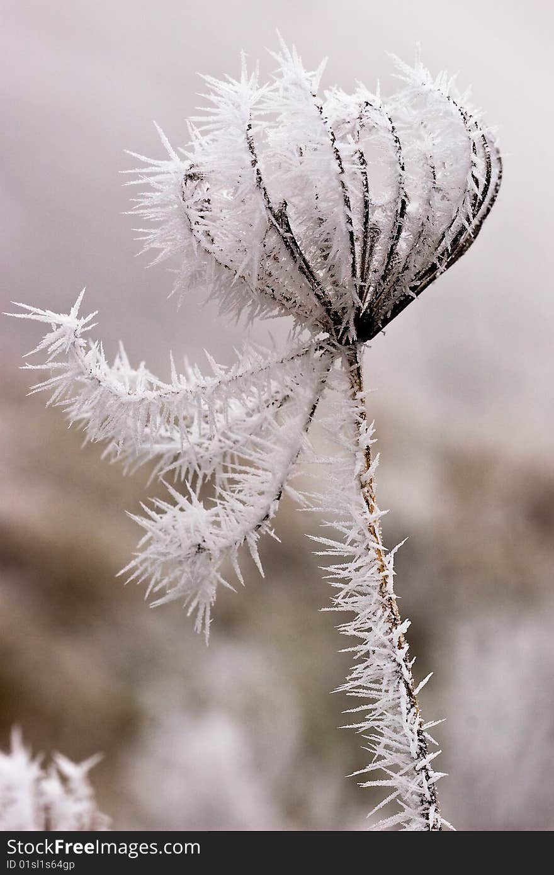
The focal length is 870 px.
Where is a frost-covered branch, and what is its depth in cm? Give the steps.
Pixel: (373, 617)
Edge pixels: (348, 351), (408, 827)
Size in pixels = sqrt((408 - 348)^2 + (827 - 351)^2) = 480 px
True size: about 8.4 cm
Depth = focal length * true size / size in pixels = 870 * 8.4 / 480 = 15.2 cm
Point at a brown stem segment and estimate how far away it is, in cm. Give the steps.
Pixel: (391, 600)
Edge pixels: (349, 348), (433, 828)
Size in pixels = sqrt((433 - 349)^2 + (828 - 348)^2) = 487 px
True size: about 8.5 cm
Depth = focal length * true size / size in pixels = 870 * 8.5 / 487 = 15.2 cm
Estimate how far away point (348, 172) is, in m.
0.143
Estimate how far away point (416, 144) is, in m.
0.152
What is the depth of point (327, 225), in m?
0.146
